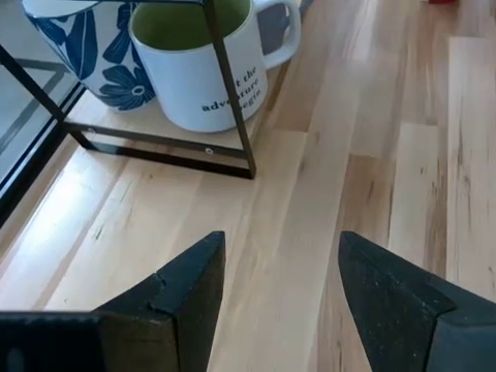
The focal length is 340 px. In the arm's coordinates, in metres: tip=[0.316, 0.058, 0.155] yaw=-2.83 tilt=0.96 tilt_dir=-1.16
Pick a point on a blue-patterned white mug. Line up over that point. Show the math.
Blue-patterned white mug: pixel (81, 26)
Spot straight below the gripper: (304, 342)
Gap right in the image ≈ -0.138 m
Gap up in the image ≈ 0.185 m
Image right, in the arm's axes = (cos(yaw), sin(yaw)) = (cos(-2.83), sin(-2.83)) = (-0.952, -0.307)
Image up, in the arm's axes = (-sin(yaw), cos(yaw)) = (0.307, -0.952)
Move = gap right × image right + gap up × image up = -0.138 × (-0.952, -0.307) + 0.185 × (0.307, -0.952) = (0.188, -0.134) m
Goal = tip + move = (0.316, 0.058) + (0.188, -0.134) = (0.504, -0.076) m
Length of the move = √(0.188² + (-0.134)²) = 0.231 m
Lined up before moving (within 0.02 m)? 0.231 ≥ 0.02, so no
